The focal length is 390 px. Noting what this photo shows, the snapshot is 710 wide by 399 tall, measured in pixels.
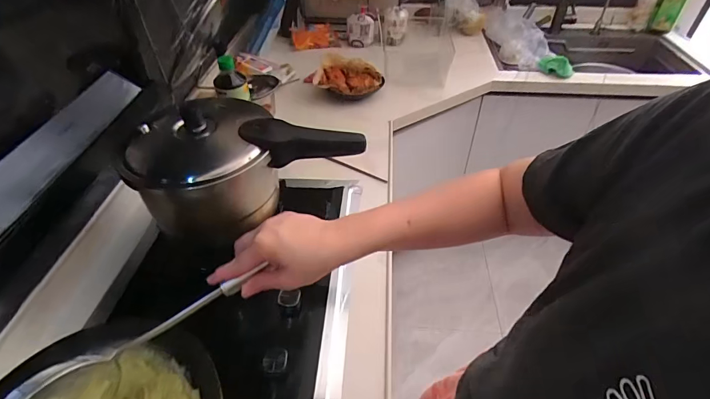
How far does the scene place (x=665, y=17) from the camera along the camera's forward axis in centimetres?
156.3

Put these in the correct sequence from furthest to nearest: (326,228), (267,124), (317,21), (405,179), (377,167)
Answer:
1. (317,21)
2. (405,179)
3. (377,167)
4. (267,124)
5. (326,228)

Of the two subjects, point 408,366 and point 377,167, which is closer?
point 377,167

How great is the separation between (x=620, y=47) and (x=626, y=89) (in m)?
0.43

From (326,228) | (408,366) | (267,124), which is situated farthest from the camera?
(408,366)

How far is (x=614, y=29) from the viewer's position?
63.94 inches

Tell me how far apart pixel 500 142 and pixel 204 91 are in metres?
1.08

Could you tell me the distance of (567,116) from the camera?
55.50 inches

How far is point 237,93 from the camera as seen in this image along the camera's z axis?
2.866ft

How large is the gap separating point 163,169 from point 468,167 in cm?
115.9

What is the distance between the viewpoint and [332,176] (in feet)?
3.11

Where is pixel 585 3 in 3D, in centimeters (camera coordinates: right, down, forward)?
(96.3, -82.1, 161.3)

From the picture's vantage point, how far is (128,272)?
0.84 metres

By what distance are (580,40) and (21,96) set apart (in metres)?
1.88

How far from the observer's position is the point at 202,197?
579mm

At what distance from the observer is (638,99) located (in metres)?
1.34

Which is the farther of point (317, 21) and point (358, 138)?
point (317, 21)

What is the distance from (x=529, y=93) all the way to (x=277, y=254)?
124.2 centimetres

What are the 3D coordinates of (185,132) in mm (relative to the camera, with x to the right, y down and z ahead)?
(-286, -114, 644)

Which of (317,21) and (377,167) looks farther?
(317,21)

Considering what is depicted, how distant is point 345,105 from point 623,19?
131.2 centimetres

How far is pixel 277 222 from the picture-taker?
41.4 cm

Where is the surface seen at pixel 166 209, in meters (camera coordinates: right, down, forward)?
(-0.284, 0.014, 0.578)
